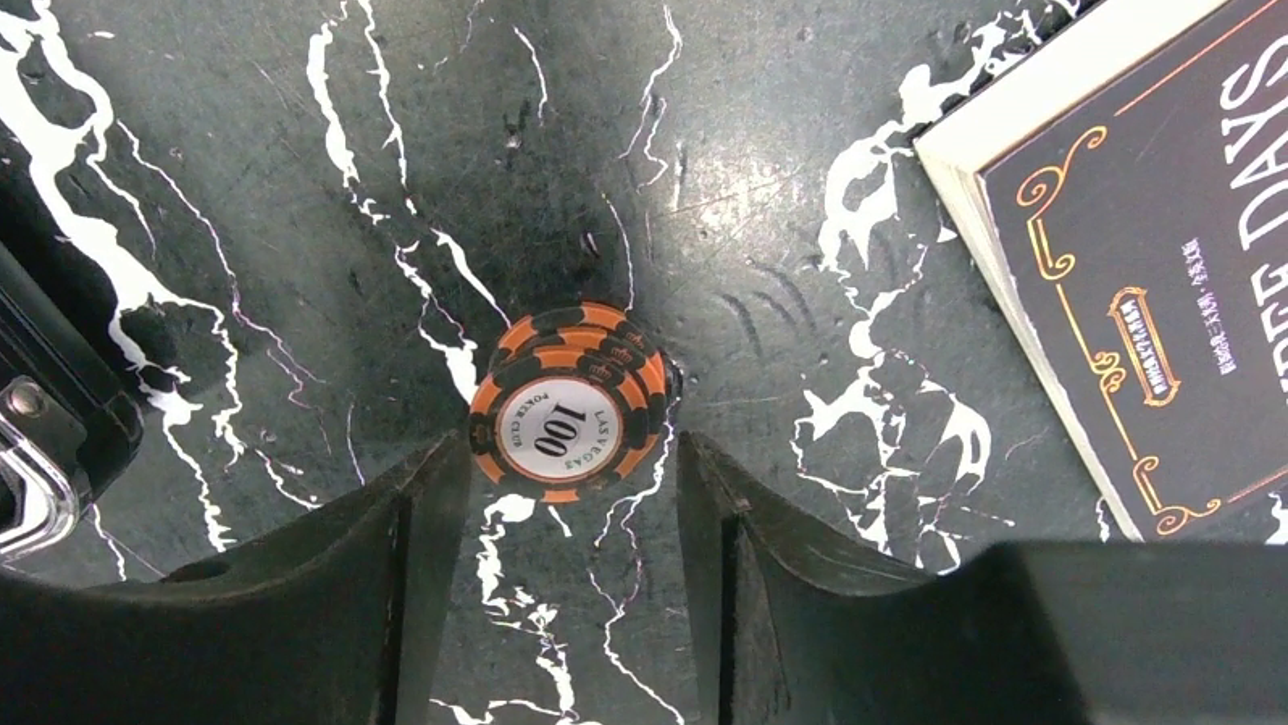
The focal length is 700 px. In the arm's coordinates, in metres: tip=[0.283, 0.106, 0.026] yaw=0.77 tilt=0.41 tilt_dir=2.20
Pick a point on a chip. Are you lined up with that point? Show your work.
Chip: pixel (562, 438)
Where the gripper would land: (567, 448)
Offset right in the picture ≈ -0.002 m
Offset up in the picture ≈ 0.006 m
Picture right, in the arm's axes = (cos(yaw), sin(yaw)) = (cos(0.77), sin(0.77)) = (0.718, 0.696)
Picture up, in the arm's axes = (-sin(yaw), cos(yaw)) = (-0.696, 0.718)
Move = offset right * picture right + offset up * picture up = -0.002 * (0.718, 0.696) + 0.006 * (-0.696, 0.718) = (-0.006, 0.003) m
Target = tip + move = (0.283, 0.106) + (-0.006, 0.003) = (0.277, 0.109) m
Length of the move = sqrt((-0.006)^2 + 0.003^2) = 0.007 m
Lined up (within 0.02 m)? 0.007 < 0.02, so yes
